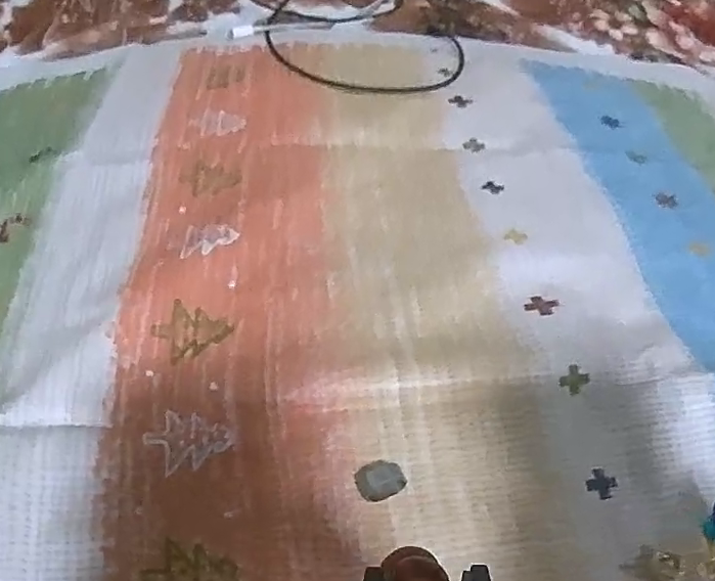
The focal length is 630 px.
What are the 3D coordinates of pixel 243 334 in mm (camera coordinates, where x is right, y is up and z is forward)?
(-58, -21, 317)

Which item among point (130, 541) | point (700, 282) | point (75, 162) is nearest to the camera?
point (130, 541)

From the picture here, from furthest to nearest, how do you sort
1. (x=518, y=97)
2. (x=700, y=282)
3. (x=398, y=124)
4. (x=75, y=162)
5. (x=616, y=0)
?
(x=616, y=0) → (x=518, y=97) → (x=398, y=124) → (x=75, y=162) → (x=700, y=282)

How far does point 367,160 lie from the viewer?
432 mm

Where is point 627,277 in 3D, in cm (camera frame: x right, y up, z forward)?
(16.6, 1.3, 36.8)

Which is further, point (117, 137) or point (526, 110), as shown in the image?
point (526, 110)

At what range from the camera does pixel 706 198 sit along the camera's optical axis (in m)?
0.451

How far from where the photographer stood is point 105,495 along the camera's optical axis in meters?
0.248

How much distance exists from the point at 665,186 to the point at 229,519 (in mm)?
402

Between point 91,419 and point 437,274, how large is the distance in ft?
0.658

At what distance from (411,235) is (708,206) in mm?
253

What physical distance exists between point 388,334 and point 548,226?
0.146 metres

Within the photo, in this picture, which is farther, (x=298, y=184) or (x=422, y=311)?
(x=298, y=184)

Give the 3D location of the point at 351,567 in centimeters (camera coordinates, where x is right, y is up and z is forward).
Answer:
(-0.4, -11.0, 23.5)

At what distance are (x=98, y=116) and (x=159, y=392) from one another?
0.288 metres

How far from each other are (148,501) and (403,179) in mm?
264

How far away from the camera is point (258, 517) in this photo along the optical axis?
9.77 inches

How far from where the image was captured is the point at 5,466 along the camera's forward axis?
0.831 feet

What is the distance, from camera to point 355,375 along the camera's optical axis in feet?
0.995

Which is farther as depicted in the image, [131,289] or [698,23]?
[698,23]

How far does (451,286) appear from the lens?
0.350 metres

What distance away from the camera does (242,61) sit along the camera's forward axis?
530 millimetres

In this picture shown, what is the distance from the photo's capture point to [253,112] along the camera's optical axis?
18.49 inches
